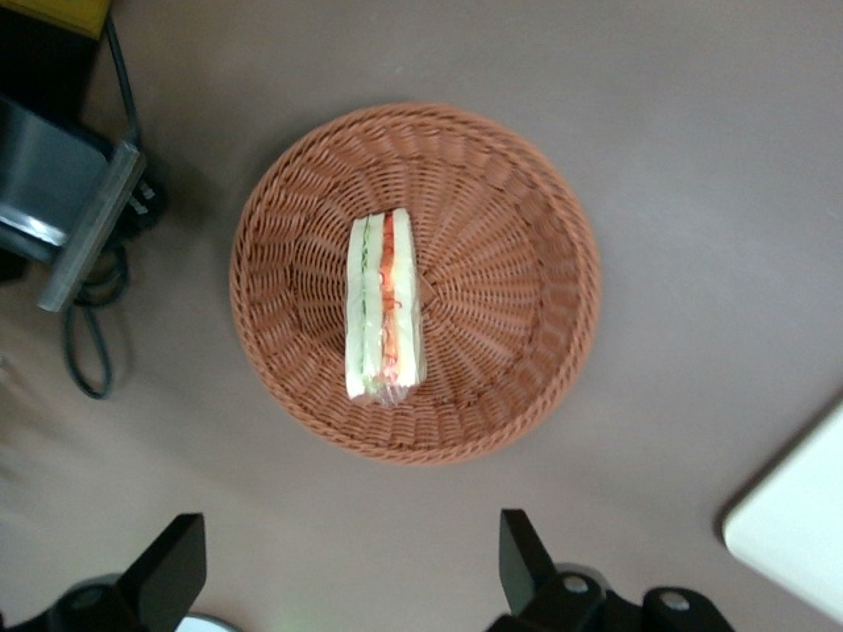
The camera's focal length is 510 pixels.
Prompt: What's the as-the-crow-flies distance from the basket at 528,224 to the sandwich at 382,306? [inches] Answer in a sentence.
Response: From the basket at 528,224 to the sandwich at 382,306 it is 5.8 in.

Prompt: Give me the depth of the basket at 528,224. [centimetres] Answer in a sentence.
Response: The basket at 528,224 sits 42.3 cm from the camera.

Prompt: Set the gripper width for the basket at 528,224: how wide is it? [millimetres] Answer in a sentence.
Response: The span of the basket at 528,224 from edge to edge is 290 mm.

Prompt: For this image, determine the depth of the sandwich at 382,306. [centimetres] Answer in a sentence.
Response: The distance between the lens and the sandwich at 382,306 is 36.8 cm.

